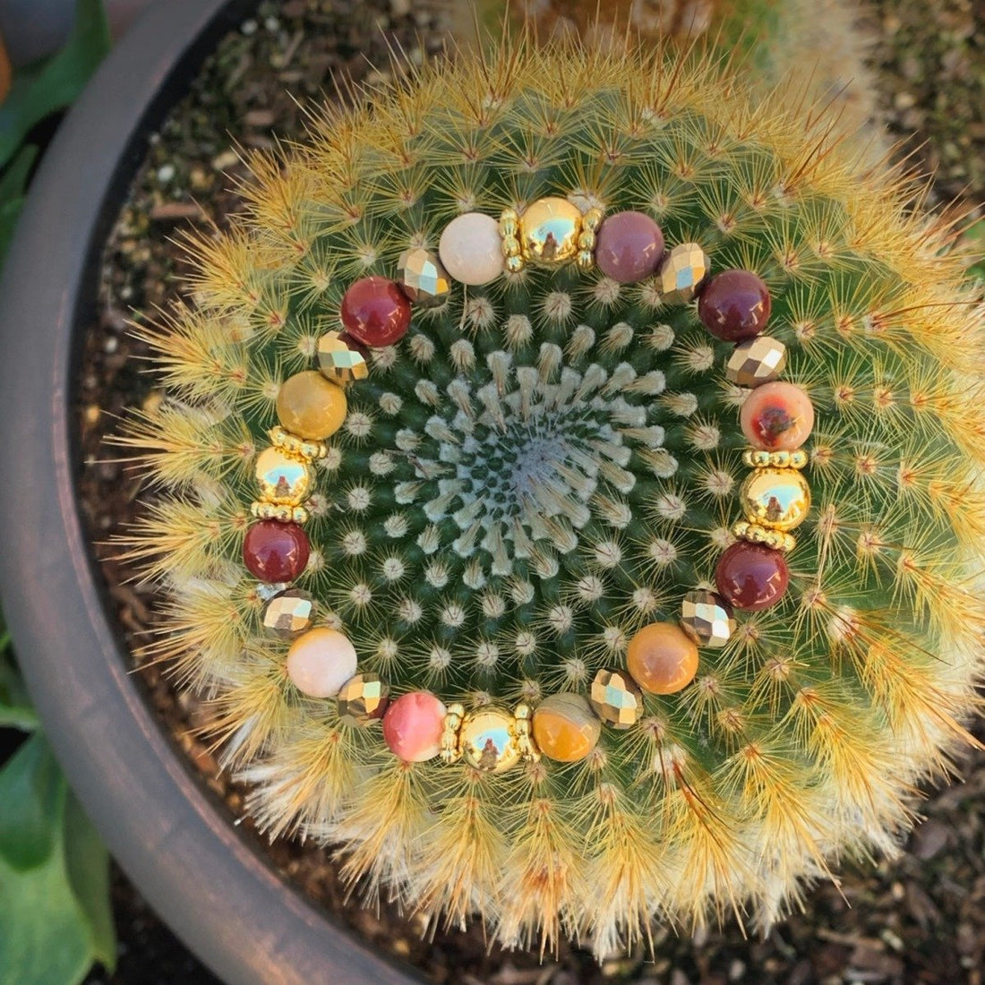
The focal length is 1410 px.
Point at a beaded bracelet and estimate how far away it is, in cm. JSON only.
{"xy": [653, 642], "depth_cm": 15.7}
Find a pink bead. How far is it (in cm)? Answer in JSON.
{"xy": [777, 416], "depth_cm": 15.4}
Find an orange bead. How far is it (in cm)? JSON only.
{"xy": [662, 658], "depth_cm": 15.7}
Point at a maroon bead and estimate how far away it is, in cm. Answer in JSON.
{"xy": [734, 305], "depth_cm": 15.6}
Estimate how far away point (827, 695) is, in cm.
16.3
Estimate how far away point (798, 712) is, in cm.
16.2
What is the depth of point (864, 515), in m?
0.161
